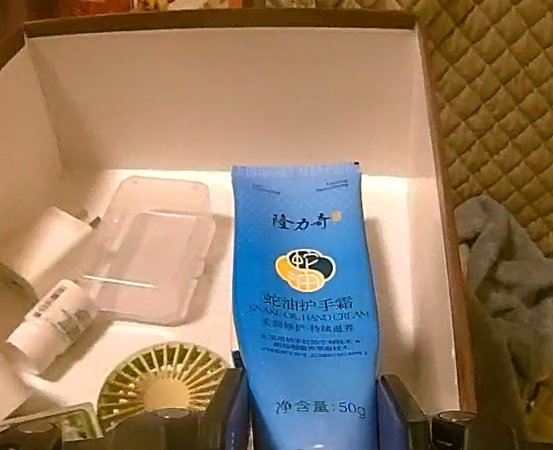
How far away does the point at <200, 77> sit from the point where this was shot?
37.0 centimeters

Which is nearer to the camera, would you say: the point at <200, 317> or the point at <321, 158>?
the point at <200, 317>

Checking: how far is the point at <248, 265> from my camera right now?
15.7 centimeters

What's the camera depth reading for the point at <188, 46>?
35.6 centimeters

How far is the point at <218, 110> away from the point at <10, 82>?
12.9 centimeters

